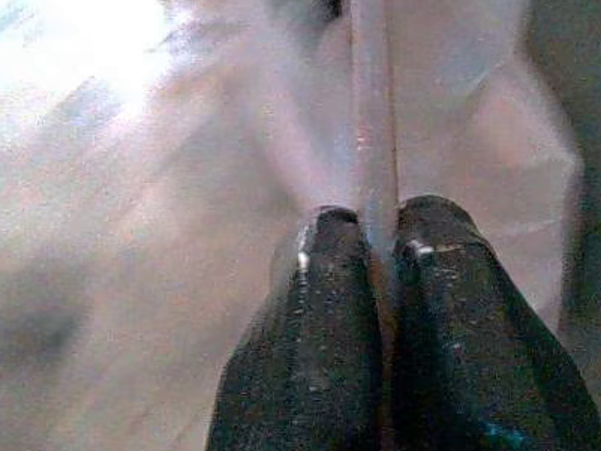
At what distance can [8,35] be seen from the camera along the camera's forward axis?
1.353 meters

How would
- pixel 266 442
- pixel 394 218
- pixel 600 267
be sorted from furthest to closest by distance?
pixel 600 267 → pixel 394 218 → pixel 266 442

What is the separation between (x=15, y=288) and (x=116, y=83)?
1.637 ft

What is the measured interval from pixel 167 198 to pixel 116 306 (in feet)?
0.683

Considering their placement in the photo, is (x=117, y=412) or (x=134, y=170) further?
(x=134, y=170)

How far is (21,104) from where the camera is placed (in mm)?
1196

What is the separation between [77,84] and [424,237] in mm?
1282

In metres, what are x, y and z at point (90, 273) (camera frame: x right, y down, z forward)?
(-0.312, 0.070, 0.927)

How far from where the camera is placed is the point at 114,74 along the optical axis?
1.254 m

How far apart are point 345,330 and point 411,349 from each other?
0.41 inches

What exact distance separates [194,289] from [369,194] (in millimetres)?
841

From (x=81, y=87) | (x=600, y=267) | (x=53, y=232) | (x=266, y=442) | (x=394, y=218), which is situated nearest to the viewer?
(x=266, y=442)

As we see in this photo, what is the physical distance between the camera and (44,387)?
0.827 m

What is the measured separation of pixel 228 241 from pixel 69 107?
48.2 cm

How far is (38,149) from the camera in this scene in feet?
3.631

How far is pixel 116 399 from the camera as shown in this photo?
2.662 ft

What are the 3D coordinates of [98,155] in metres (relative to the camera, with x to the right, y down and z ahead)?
(-0.361, -0.127, 1.094)

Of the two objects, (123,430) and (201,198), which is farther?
(201,198)

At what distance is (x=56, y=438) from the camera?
0.784 meters

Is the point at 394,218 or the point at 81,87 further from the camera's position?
the point at 81,87

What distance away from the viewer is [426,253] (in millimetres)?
72

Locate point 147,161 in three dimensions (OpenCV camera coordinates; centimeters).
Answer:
(-26.9, -11.5, 108.0)

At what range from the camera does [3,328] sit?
881 millimetres
